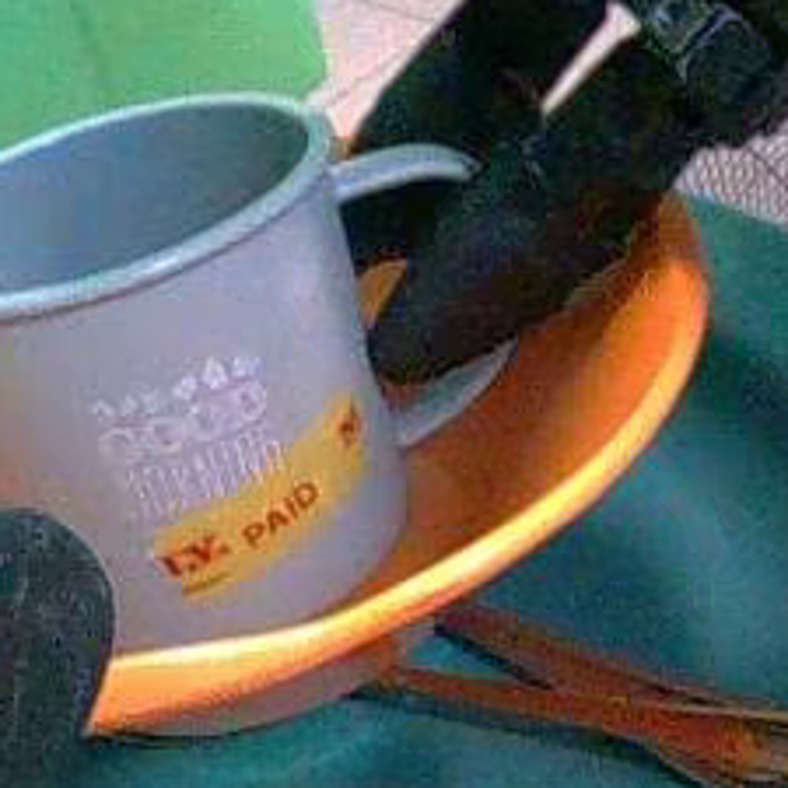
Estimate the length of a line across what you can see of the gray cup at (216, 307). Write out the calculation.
True size ≈ 9.4 cm
Edges: (109, 117), (366, 571)
Size in pixels = √((366 − 109)² + (571 − 117)²) = 522 px
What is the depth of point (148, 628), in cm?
22.7
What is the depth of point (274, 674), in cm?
20.1
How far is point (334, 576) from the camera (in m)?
0.237
